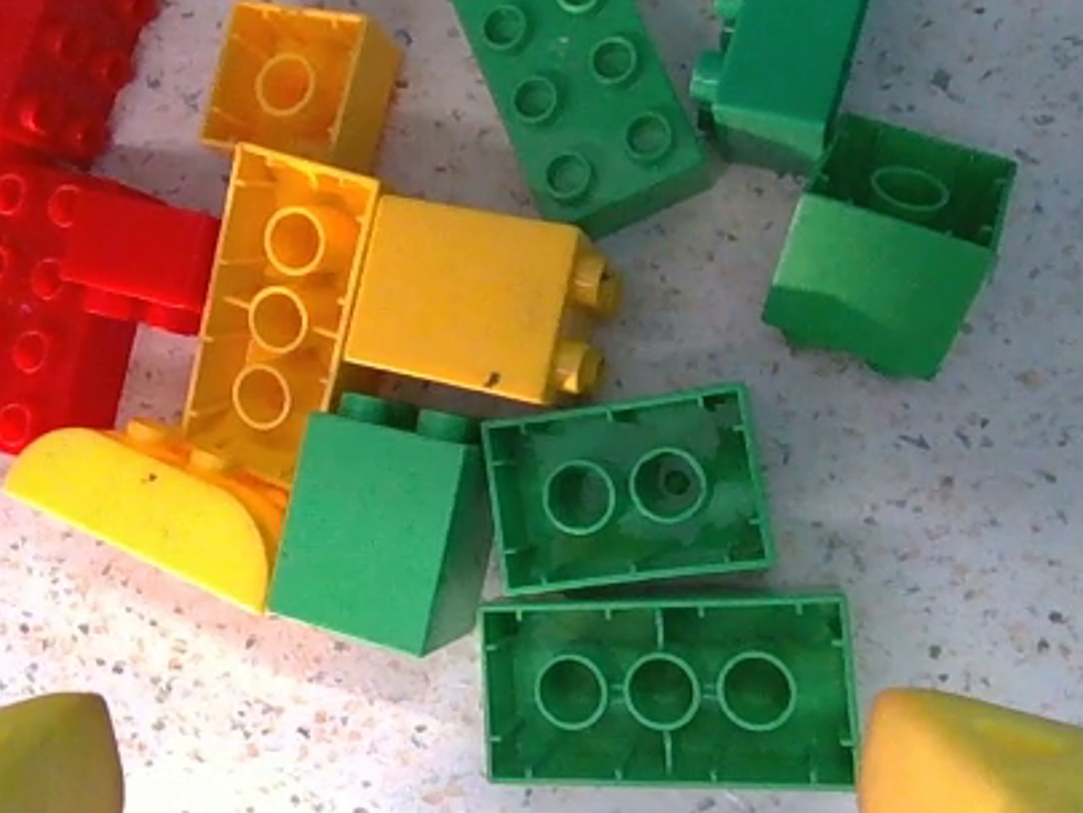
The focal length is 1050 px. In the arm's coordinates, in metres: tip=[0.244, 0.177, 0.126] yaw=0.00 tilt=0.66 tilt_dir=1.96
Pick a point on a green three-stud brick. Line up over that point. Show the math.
Green three-stud brick: at (672, 688)
Going straight down, the gripper lands at: (642, 628)
Offset right in the picture ≈ 0.005 m
Offset up in the picture ≈ -0.011 m
Picture right, in the arm's axes = (cos(yaw), sin(yaw)) = (cos(0.00), sin(0.00)) = (1.000, 0.000)
Picture up, in the arm's axes = (-sin(yaw), cos(yaw)) = (0.000, 1.000)
Move = offset right × picture right + offset up × picture up = 0.005 × (1.000, 0.000) + (-0.011) × (0.000, 1.000) = (0.005, -0.011) m
New position = tip + move = (0.244, 0.177) + (0.005, -0.011) = (0.249, 0.166) m
Length of the move = √(0.005² + (-0.011)²) = 0.012 m
Lined up to begin with (within 0.02 m)? 0.012 < 0.02, so yes
